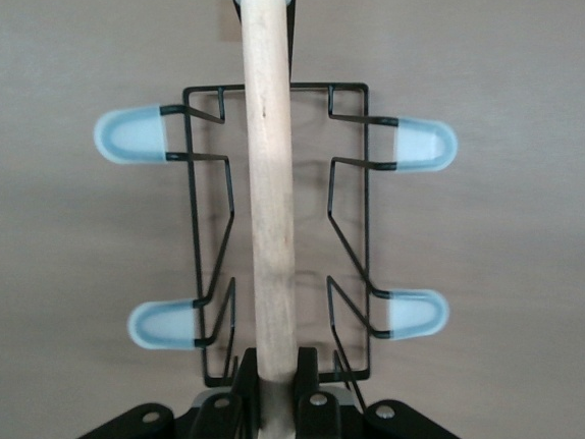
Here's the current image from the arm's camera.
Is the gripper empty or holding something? The gripper appears to be holding a pale wooden rod.
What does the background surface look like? Plain, greyish-beige surface
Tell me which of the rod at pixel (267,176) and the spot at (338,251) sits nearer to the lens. The rod at pixel (267,176)
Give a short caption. A pale wooden rod in front of a black wire rack with light blue tips.
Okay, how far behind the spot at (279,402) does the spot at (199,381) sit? 19.0 centimetres
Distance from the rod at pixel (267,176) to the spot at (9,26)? 27.9 centimetres
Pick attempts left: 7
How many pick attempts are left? 7 attempts
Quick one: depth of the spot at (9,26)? 28.8 centimetres
